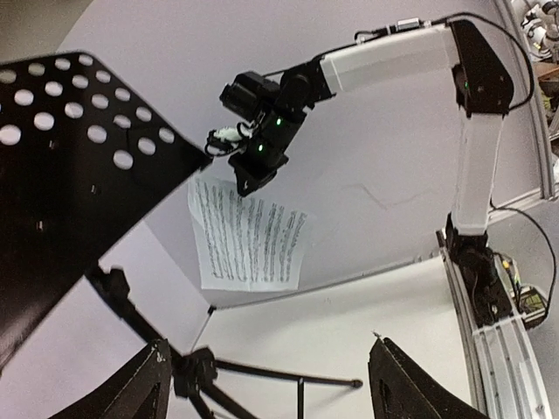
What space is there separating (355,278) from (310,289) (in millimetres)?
132

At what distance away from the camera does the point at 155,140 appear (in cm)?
32.3

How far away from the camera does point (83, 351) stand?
21.55 inches

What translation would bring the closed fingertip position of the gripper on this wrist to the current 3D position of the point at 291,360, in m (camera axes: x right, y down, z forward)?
(0.044, 0.286, 0.493)

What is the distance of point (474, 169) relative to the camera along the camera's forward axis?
13.87 inches

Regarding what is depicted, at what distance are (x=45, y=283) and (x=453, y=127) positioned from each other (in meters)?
0.68

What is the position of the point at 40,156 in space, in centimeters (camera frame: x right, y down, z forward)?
(-20.3, -4.2, 20.6)

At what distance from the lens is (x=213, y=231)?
0.57 metres

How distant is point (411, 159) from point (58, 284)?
0.63 m

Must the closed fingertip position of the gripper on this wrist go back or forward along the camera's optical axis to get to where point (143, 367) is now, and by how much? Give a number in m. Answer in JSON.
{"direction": "back", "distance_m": 0.022}

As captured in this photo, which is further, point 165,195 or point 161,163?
point 161,163

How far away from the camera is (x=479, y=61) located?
0.27m

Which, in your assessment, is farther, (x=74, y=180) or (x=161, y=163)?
(x=161, y=163)

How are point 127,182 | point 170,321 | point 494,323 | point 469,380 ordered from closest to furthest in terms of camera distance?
1. point 127,182
2. point 469,380
3. point 494,323
4. point 170,321

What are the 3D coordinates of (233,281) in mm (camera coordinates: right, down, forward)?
(-76, 155, 585)

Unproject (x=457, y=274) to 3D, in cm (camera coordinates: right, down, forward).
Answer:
(38.3, 14.4, 52.2)

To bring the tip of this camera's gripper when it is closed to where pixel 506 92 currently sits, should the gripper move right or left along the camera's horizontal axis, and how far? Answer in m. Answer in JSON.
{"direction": "right", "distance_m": 0.290}

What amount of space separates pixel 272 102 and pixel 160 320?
68.6cm

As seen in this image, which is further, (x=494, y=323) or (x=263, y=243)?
(x=263, y=243)

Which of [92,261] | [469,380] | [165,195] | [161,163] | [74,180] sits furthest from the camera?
[469,380]

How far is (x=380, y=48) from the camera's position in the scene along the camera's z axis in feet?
1.05

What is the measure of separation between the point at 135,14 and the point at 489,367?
982mm

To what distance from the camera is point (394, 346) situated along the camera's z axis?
0.08 meters

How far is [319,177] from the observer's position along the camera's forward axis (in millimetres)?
656

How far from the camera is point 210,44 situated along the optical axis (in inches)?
22.11

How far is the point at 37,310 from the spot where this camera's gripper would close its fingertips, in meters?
0.16

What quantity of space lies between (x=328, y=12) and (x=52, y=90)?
0.48 meters
